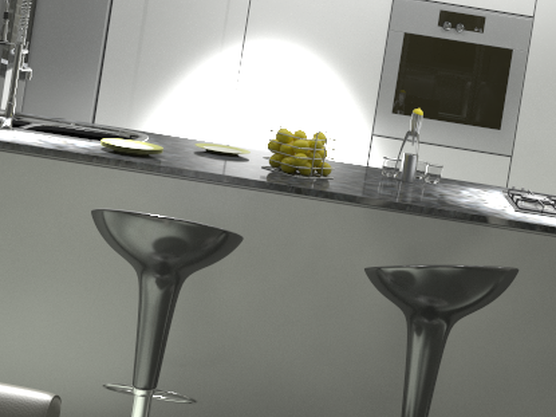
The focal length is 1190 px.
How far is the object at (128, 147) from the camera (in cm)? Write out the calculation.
Endpoints: (100, 144), (162, 150)
Physical size ≈ 21.8 cm
Apparent size = √((162 - 100)² + (150 - 144)²) = 62 px
Distance = focal length × physical size / apparent size = 1190 × 21.8 / 62 = 418.4 cm
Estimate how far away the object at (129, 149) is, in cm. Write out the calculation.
Endpoints: (103, 147), (161, 151)
Physical size ≈ 20.7 cm
Apparent size = √((161 - 103)² + (151 - 147)²) = 58 px
Distance = focal length × physical size / apparent size = 1190 × 20.7 / 58 = 424.7 cm
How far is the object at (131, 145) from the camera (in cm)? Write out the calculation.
Endpoints: (100, 141), (162, 149)
Physical size ≈ 22.1 cm
Apparent size = √((162 - 100)² + (149 - 141)²) = 63 px
Distance = focal length × physical size / apparent size = 1190 × 22.1 / 63 = 417.4 cm
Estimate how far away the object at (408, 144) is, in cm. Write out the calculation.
Endpoints: (418, 107), (404, 181)
Physical size ≈ 29.1 cm
Apparent size = √((418 - 404)² + (181 - 107)²) = 75 px
Distance = focal length × physical size / apparent size = 1190 × 29.1 / 75 = 461.7 cm
